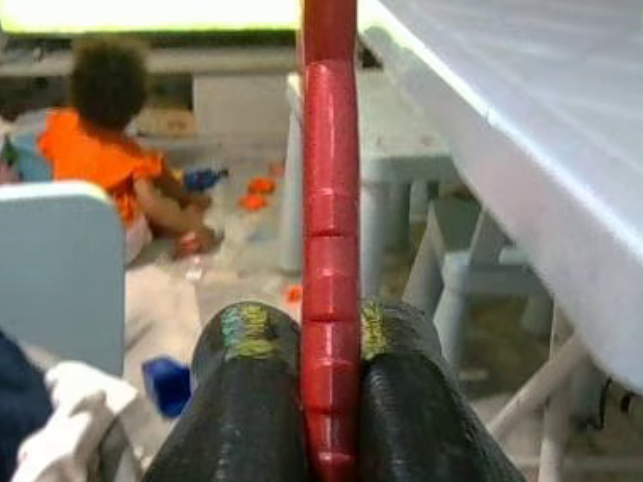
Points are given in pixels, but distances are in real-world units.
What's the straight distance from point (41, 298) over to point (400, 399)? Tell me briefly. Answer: 48.1 cm
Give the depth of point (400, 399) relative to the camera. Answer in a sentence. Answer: It's roughly 6.7 cm from the lens.
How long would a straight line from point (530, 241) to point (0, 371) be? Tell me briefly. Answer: Estimated: 27.8 cm.
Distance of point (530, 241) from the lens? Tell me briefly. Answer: About 31.0 cm.
